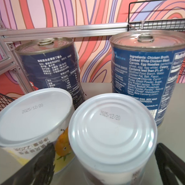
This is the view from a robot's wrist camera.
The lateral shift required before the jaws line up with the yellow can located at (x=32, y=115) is three inches to the left.
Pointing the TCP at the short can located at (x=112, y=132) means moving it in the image up.
